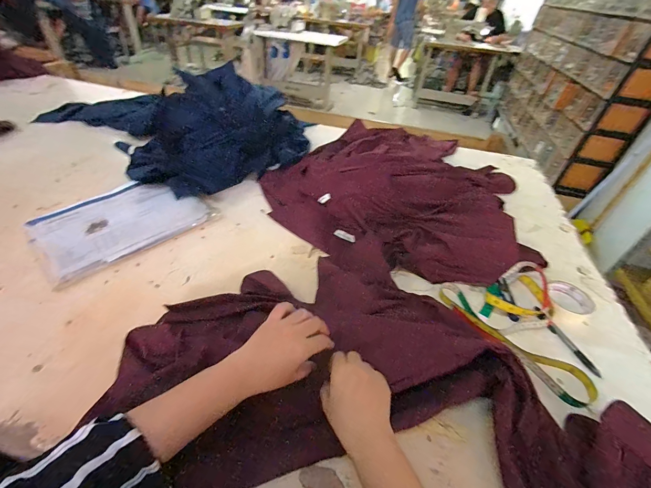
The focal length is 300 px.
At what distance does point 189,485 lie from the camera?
1.101 feet

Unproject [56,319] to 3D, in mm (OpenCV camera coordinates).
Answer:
(-437, 123, 494)

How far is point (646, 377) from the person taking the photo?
492 millimetres

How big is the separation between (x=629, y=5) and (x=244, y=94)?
2210mm

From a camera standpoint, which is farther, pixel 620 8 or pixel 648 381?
pixel 620 8

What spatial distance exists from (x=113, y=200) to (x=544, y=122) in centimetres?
279.2

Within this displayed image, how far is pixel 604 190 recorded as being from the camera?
1748 mm

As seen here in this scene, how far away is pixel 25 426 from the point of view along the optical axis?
379 mm

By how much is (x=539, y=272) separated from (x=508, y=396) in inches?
12.99

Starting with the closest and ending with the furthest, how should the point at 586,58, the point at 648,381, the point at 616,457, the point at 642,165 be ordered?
the point at 616,457 < the point at 648,381 < the point at 642,165 < the point at 586,58

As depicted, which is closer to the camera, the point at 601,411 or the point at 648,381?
the point at 601,411

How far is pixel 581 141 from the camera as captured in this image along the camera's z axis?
5.865 feet

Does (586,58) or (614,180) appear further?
(586,58)

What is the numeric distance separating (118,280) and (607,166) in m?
2.40

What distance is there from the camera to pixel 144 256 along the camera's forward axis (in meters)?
0.61

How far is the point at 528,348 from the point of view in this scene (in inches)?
19.83

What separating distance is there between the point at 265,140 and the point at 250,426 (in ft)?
2.52

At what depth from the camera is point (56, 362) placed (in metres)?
0.44

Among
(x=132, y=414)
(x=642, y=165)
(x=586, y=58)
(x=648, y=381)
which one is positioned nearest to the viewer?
(x=132, y=414)

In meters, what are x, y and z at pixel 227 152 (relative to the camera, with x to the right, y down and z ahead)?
(-0.264, -0.247, 0.818)

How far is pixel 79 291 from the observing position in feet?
1.76

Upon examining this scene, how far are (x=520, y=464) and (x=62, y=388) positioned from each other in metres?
0.60

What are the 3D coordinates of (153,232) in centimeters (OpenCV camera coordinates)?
(-36.4, -2.4, 64.0)
